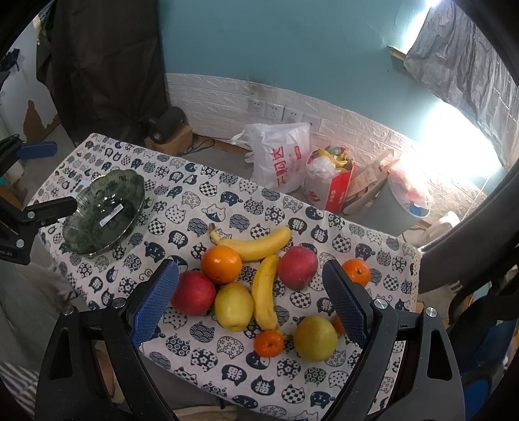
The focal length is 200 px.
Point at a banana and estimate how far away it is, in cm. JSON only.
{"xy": [251, 250], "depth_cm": 34.8}
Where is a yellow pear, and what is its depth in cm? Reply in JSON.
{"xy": [233, 301], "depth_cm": 26.8}
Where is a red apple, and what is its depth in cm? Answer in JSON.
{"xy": [195, 293], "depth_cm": 26.0}
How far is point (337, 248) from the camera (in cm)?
37.4
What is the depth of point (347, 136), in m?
0.747
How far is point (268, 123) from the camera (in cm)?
87.4
